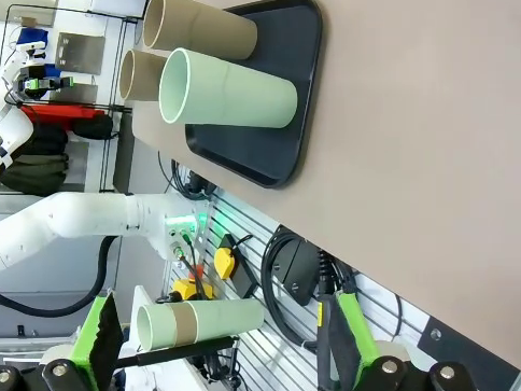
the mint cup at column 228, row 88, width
2.9 inches.

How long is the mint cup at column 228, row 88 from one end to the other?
6.8 inches.

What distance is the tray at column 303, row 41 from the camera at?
18.4 inches.

